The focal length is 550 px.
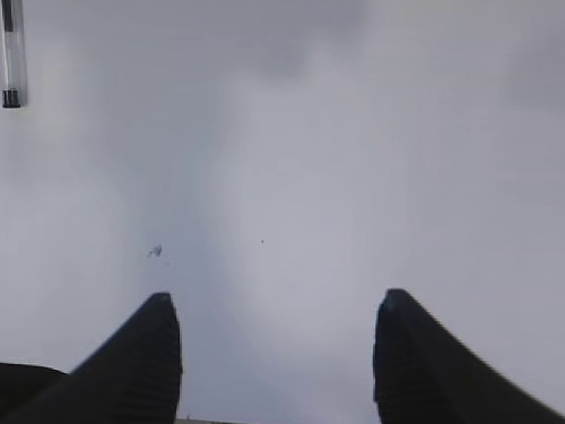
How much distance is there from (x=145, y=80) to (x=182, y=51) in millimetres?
24

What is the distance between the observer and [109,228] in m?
0.30

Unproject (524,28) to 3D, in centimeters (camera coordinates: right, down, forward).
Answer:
(12.1, -9.2, 27.7)

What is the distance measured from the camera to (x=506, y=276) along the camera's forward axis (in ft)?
1.01

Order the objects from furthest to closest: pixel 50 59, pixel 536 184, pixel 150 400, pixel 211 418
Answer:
1. pixel 211 418
2. pixel 536 184
3. pixel 50 59
4. pixel 150 400

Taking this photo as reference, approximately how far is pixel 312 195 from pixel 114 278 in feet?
0.38

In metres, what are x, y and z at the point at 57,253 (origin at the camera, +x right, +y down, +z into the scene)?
(-0.120, 0.022, 0.299)

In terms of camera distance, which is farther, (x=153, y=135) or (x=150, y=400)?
(x=153, y=135)

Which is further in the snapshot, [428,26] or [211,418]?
[211,418]

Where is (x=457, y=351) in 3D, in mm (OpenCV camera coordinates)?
(28, 23, 92)

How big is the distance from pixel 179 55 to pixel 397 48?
110 millimetres

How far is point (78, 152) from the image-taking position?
286mm

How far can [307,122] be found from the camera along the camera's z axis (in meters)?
0.28

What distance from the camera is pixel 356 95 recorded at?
0.28 meters

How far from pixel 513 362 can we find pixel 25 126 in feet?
0.96

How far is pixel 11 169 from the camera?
0.29 metres

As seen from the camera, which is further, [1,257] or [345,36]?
[1,257]

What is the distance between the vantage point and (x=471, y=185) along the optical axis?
0.29m

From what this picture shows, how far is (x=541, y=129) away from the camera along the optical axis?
289 mm

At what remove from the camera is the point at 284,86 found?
0.922 feet

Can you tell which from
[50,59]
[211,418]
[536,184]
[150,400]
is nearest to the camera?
[150,400]

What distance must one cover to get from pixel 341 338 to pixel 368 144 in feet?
0.36

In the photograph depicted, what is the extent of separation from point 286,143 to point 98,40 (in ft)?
0.35
